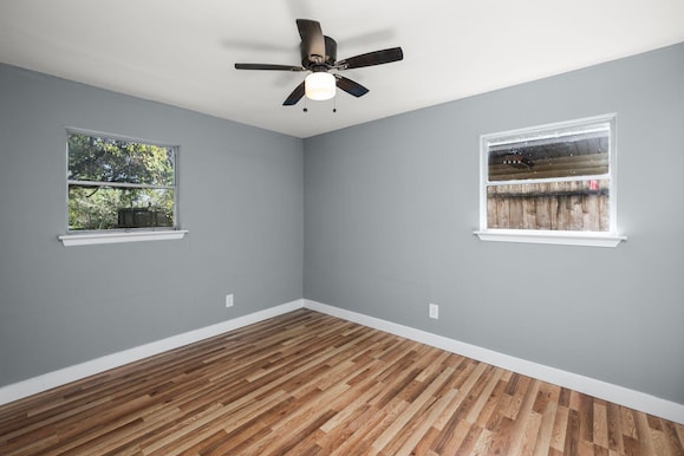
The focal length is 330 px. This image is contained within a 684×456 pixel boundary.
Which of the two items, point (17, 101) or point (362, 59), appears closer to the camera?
point (362, 59)

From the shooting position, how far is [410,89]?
2.91 metres

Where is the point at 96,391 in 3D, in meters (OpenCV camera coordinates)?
(-1.94, 1.29, 2.53)

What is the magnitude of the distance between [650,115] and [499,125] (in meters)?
0.99

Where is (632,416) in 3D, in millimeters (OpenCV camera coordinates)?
(1996, 1293, 2349)

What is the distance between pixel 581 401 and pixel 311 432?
2015mm

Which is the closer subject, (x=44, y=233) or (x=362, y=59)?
(x=362, y=59)

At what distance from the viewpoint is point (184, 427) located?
7.01 feet

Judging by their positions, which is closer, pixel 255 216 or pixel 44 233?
pixel 44 233

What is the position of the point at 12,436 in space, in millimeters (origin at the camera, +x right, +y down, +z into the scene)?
(-2079, 1312, 2014)

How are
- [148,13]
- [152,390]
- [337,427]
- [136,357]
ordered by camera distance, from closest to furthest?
1. [148,13]
2. [337,427]
3. [152,390]
4. [136,357]

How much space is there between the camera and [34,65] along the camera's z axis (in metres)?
2.33

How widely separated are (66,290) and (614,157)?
175 inches

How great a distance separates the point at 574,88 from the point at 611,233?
1.16 meters

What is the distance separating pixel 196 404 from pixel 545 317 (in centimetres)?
284

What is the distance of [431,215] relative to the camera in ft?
11.3

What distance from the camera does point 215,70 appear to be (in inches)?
97.7

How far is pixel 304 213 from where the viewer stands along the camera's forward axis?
4.72m

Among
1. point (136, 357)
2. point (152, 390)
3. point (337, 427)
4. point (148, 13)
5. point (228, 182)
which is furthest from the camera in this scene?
point (228, 182)

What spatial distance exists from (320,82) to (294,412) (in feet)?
7.26

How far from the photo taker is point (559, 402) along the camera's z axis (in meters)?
2.49

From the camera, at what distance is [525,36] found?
2091 millimetres

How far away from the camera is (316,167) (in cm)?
452
